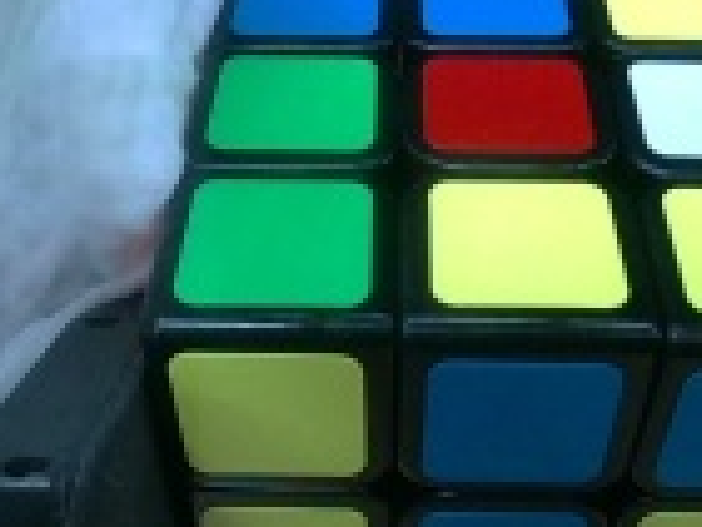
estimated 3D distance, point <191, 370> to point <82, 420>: 0.9 cm
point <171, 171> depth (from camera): 9.2 cm
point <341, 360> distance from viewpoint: 7.1 cm
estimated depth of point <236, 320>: 7.1 cm
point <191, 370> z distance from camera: 7.3 cm
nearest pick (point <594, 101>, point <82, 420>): point <82, 420>
